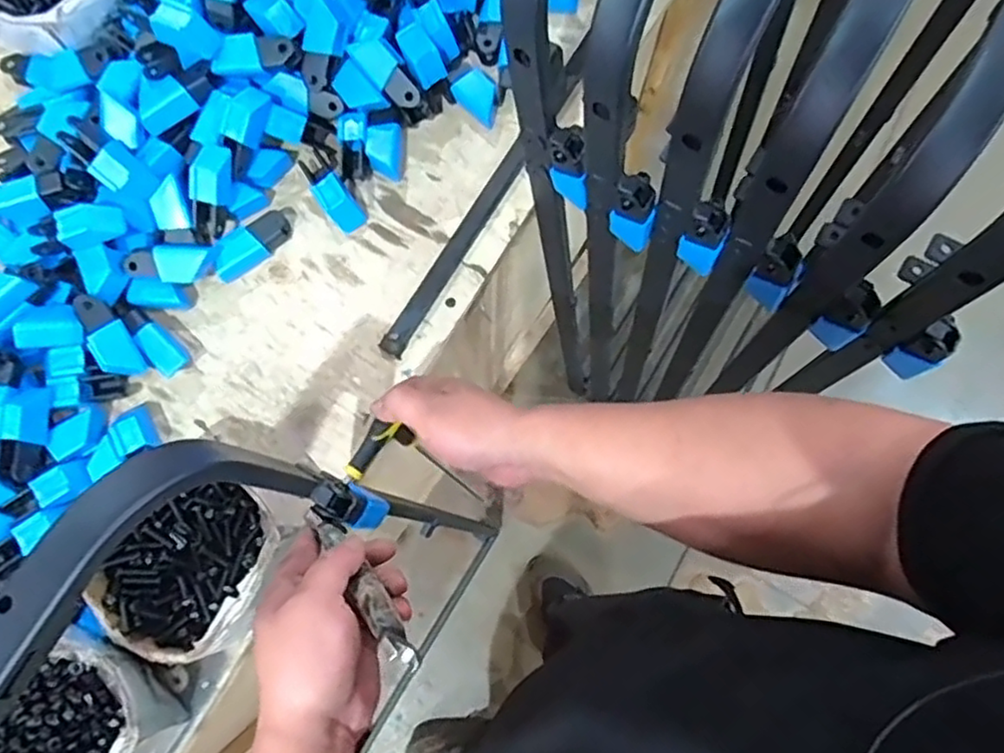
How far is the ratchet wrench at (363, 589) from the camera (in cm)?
43.6
